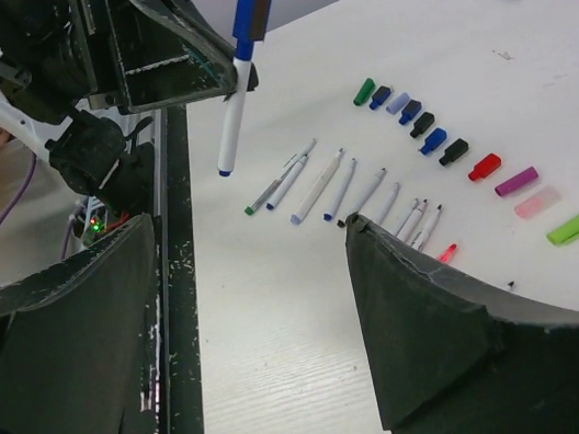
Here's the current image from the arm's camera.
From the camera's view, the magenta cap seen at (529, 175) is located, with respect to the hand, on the right.
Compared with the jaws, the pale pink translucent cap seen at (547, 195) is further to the right in the image.
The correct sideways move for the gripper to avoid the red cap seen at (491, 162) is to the left.
